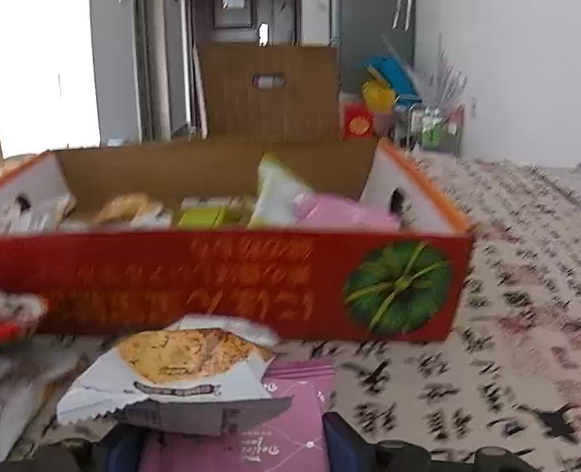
The spot at column 351, row 121 vs the spot at column 47, row 243: is the first one nearer the camera?
no
Please give distance of the spot at column 292, row 393 from the spot at column 356, row 20. Answer in centimeters. Answer in a sentence.
The vector from the spot at column 292, row 393 to the spot at column 356, row 20 has a length of 317.4 centimeters.
How far does the camera sit from the spot at column 467, row 329 in centimeters? Answer in a sentence.
The spot at column 467, row 329 sits 27.7 centimeters from the camera.
Range to the spot at column 403, row 98 in centimeters? Answer in a sentence.
The camera is separated from the spot at column 403, row 98 by 260.2 centimeters.
Tell me the distance from the viewpoint to the spot at column 356, row 20. Answer in centimeters. Answer in a sentence.
Seen from the camera, the spot at column 356, row 20 lies at a depth of 288.9 centimeters.
